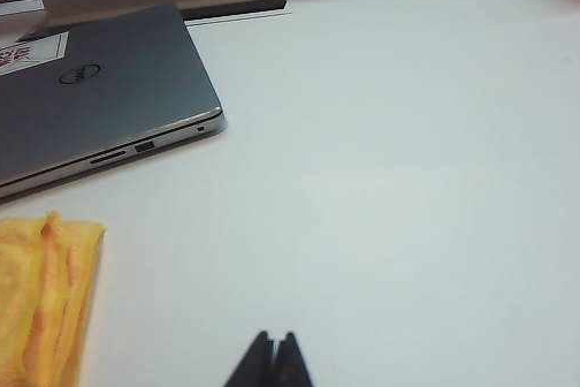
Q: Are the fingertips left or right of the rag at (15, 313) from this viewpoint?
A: Right
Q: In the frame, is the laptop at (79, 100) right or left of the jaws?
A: Left
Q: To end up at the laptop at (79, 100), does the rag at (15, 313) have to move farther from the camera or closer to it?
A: Farther
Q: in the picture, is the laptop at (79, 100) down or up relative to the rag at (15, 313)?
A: Up
